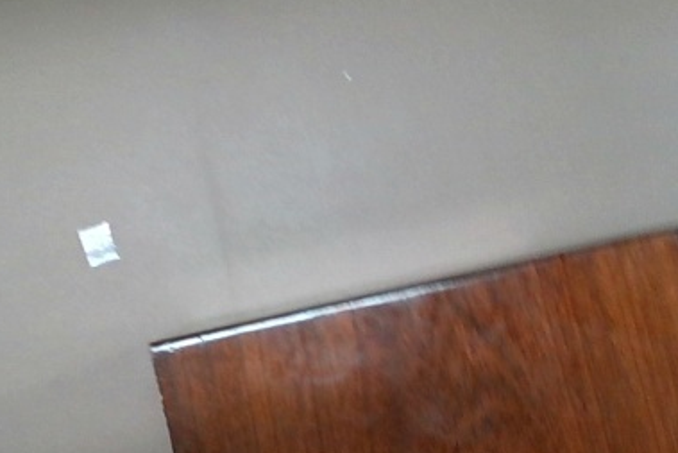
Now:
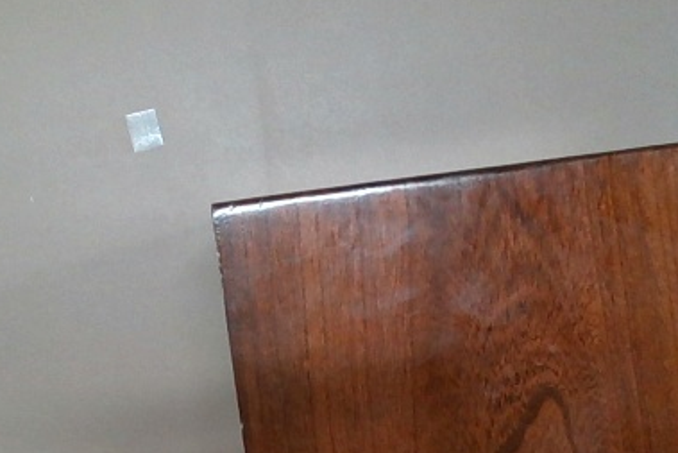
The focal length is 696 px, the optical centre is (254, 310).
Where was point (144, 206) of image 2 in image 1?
[104, 321]
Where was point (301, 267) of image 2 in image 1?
[249, 402]
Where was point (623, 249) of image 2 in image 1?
[589, 352]
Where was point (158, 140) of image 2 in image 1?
[113, 253]
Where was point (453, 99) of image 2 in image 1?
[410, 185]
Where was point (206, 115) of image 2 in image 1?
[160, 223]
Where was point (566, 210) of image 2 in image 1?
[523, 316]
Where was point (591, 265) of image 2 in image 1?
[557, 372]
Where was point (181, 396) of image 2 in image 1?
out of view
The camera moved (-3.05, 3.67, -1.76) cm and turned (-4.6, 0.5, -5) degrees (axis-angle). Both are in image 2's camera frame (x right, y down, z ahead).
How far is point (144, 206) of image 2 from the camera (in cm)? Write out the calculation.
Same point in image 1: (104, 321)
Lens distortion: small
With the camera's turn undone = (104, 321) rotated by (4.6, -0.5, 5) degrees = (99, 252)
Shift in y = 252 - 206 = 46 px
Pixels from centre = 252 - 310 = -58 px
Depth = (focal length * move down - pixels from centre * move ahead) / shift = (696 * 3.67 - (-58) * (-1.76)) / 46 = (2554.32 - 102.08) / 46 = 2452.24 / 46 = 53.3 cm
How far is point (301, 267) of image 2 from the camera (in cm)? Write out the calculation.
Same point in image 1: (249, 402)
Lens distortion: small
With the camera's turn undone = (249, 402) rotated by (4.6, -0.5, 5) degrees = (237, 345)
Shift in y = 345 - 267 = 78 px
Pixels from centre = 345 - 310 = 35 px
Depth = (focal length * move down - pixels from centre * move ahead) / shift = (696 * 3.67 - 35 * (-1.76)) / 78 = (2554.32 - (-61.6)) / 78 = 2615.92 / 78 = 33.5 cm
